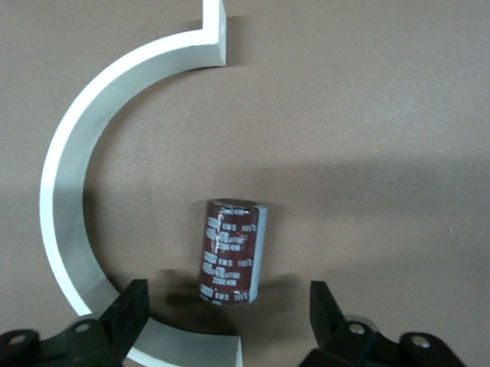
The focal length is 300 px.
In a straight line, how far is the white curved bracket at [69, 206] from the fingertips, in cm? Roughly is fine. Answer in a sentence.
The Euclidean distance from the gripper fingertips to the white curved bracket at [69, 206] is 10 cm.

